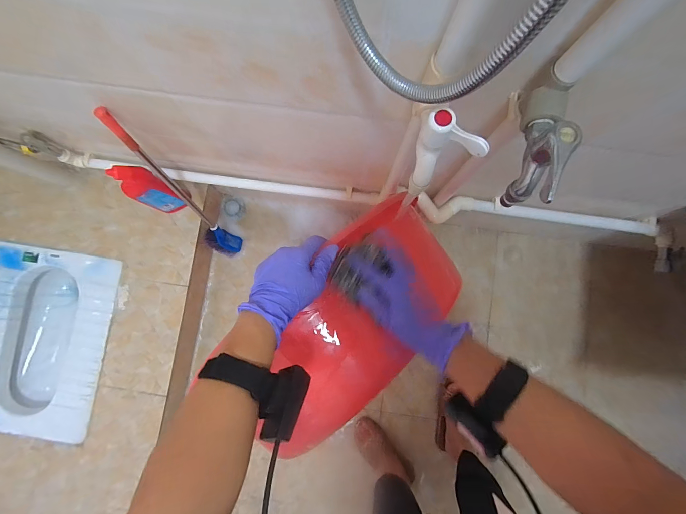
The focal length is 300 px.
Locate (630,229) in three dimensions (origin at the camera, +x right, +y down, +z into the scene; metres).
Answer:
(0.636, -0.061, 0.668)

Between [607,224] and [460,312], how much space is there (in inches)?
16.07

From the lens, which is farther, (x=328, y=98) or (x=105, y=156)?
(x=105, y=156)

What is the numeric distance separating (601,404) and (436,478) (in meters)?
0.510

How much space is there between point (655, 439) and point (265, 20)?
1.332 metres

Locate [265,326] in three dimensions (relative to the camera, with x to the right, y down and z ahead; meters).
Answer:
(-0.079, 0.070, 0.304)

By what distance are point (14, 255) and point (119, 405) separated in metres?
0.501

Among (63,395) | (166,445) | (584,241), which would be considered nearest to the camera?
(166,445)

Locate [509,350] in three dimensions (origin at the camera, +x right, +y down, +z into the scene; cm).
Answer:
(48.6, 27.4, 88.3)

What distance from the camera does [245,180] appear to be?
76.2cm

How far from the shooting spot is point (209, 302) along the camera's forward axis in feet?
3.020

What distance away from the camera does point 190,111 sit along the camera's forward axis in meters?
0.580

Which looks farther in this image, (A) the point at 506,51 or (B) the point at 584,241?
(B) the point at 584,241

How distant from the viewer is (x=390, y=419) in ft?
2.966

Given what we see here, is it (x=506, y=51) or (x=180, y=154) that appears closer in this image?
(x=506, y=51)

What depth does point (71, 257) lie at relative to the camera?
0.819m

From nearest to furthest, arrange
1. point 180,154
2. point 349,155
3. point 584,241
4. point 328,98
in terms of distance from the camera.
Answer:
1. point 328,98
2. point 349,155
3. point 180,154
4. point 584,241

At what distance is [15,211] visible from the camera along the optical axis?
0.878 meters

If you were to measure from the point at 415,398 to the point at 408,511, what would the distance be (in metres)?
0.278

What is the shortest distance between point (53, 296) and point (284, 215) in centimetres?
70.9

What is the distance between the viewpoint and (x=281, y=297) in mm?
334

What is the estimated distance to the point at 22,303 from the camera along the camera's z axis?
0.832 metres

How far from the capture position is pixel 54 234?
2.731ft
